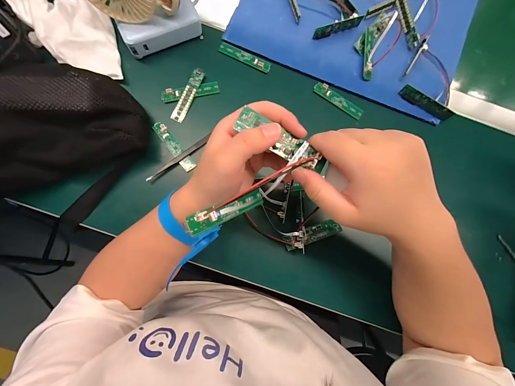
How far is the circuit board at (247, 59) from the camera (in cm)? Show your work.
Edges: (219, 45), (270, 69)
True span ≈ 8.7 cm
Span in the image = sqrt((270 - 219)^2 + (69 - 45)^2) = 56 px
Focal length ≈ 230 px
Distance from the camera = focal length * true span / span in the image = 230 * 8.7 / 56 = 35.7 cm
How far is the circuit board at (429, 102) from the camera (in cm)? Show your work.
Edges: (401, 88), (449, 117)
True span ≈ 8.6 cm
Span in the image = sqrt((449 - 401)^2 + (117 - 88)^2) = 56 px
Distance from the camera = focal length * true span / span in the image = 230 * 8.6 / 56 = 35.3 cm
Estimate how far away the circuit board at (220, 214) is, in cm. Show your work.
Edges: (186, 229), (262, 195)
True span ≈ 7.5 cm
Span in the image = sqrt((262 - 186)^2 + (229 - 195)^2) = 83 px
Distance from the camera = focal length * true span / span in the image = 230 * 7.5 / 83 = 20.8 cm
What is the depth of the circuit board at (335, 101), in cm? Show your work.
Edges: (315, 84), (361, 115)
True span ≈ 8.7 cm
Span in the image = sqrt((361 - 315)^2 + (115 - 84)^2) = 55 px
Distance from the camera = focal length * true span / span in the image = 230 * 8.7 / 55 = 36.4 cm
